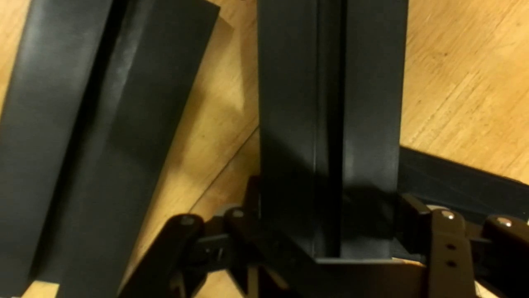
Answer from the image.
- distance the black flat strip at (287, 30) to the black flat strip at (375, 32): 4 cm
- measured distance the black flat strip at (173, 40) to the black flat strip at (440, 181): 16 cm
